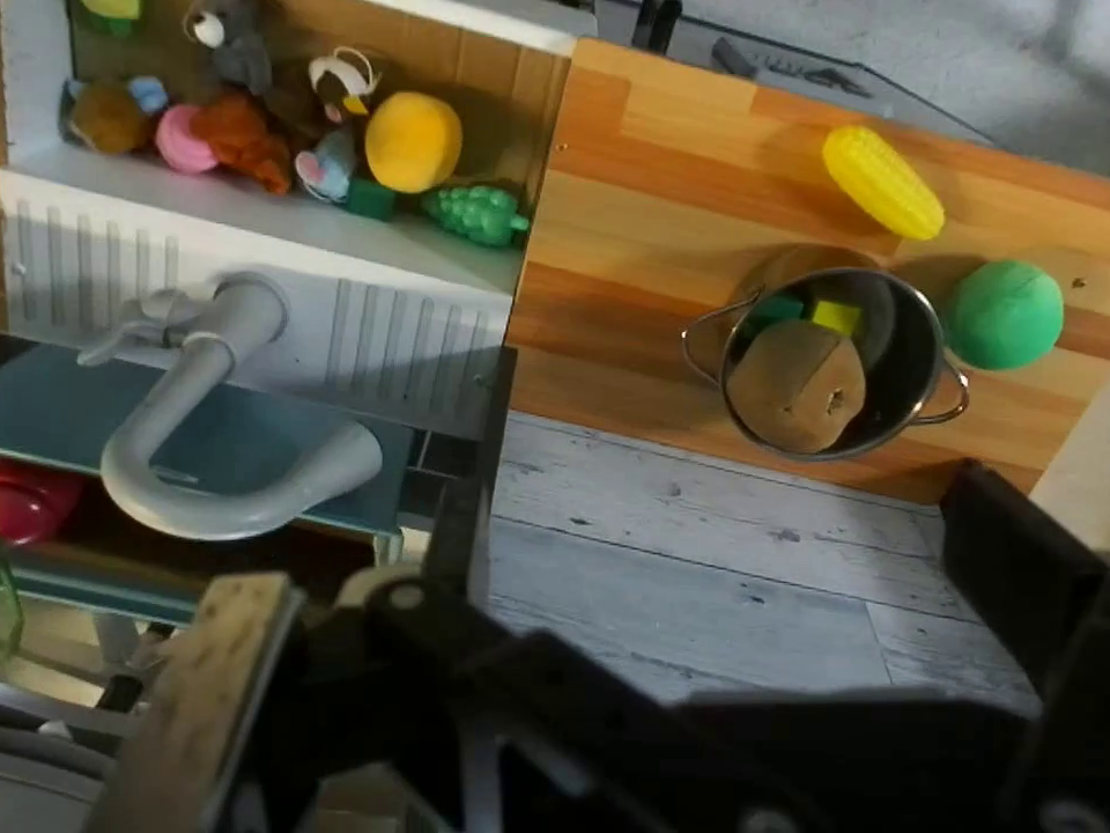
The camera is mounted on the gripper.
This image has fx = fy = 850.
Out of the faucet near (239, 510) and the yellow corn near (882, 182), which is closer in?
The faucet

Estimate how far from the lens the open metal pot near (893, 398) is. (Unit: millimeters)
Approx. 534 mm

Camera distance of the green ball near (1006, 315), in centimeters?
Approx. 49.9 cm

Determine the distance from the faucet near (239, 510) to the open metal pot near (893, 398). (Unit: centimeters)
Approx. 38.5 cm

